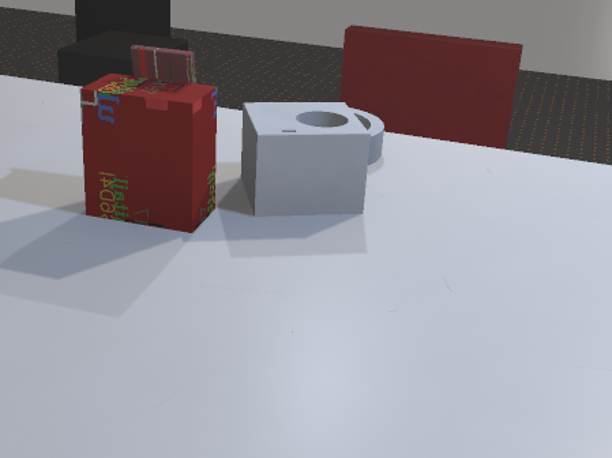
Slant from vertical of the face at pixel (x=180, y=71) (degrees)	11
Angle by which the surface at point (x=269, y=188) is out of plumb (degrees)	0
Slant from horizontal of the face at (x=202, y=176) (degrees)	90
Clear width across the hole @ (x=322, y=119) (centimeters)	4
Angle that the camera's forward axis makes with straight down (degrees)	65
